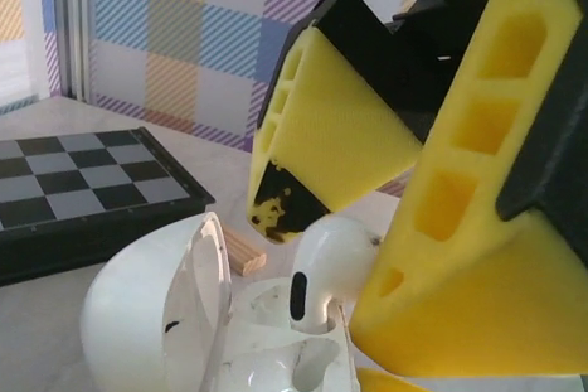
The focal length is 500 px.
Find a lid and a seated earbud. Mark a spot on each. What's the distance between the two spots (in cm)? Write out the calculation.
Lid: pixel (155, 315), depth ~ 5.8 cm
Seated earbud: pixel (336, 252), depth ~ 8.0 cm
Offset across the image ~ 2.4 cm
Depth offset = 8.0 - 5.8 = 2.2 cm
Distance = sqrt(offset across the image**2 + depth offset**2) = sqrt(2.4**2 + 2.2**2) = 3.3 cm
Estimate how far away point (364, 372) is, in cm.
8.3
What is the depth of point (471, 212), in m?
0.063
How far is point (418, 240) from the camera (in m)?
0.072
